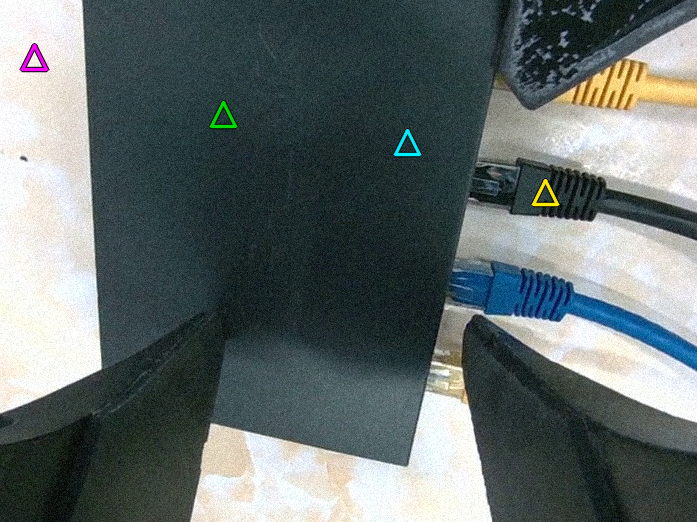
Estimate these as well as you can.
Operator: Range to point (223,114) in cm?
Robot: 12.8 cm
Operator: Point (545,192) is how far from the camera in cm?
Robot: 13.3 cm
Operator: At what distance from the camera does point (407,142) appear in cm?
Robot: 12.5 cm
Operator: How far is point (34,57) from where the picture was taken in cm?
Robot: 15.7 cm
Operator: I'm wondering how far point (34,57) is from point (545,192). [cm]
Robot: 15.4 cm
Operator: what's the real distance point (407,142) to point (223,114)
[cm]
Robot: 4.5 cm
